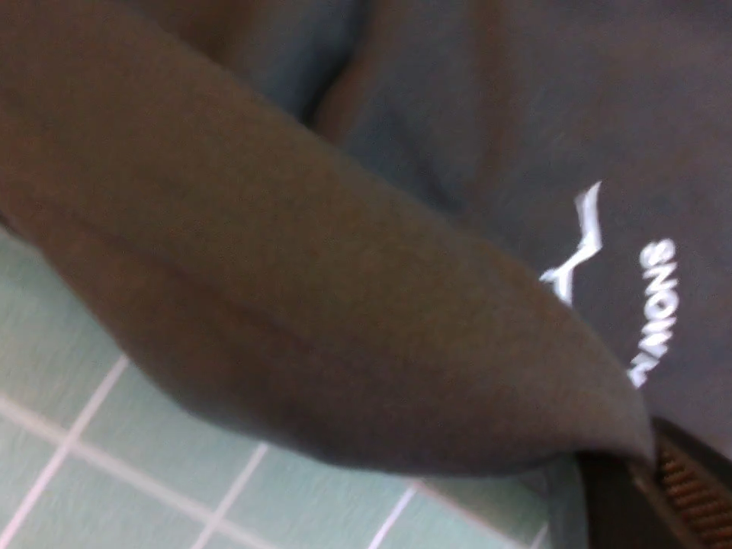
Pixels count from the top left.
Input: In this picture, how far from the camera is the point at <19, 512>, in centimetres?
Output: 19.3 centimetres
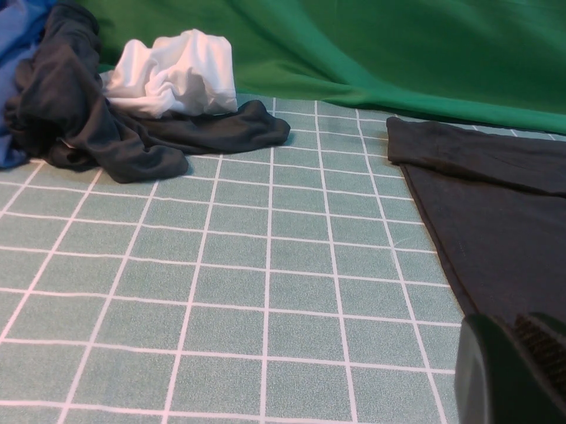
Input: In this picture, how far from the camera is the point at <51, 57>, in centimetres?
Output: 42.1 centimetres
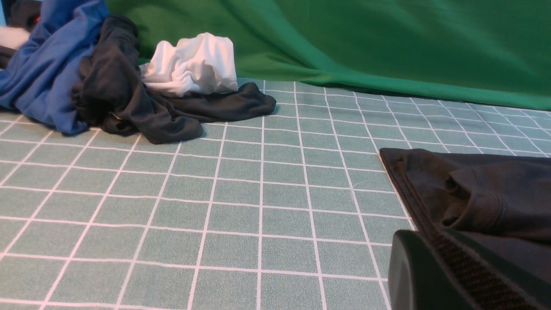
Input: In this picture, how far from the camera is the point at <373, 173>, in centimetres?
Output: 44.0 centimetres
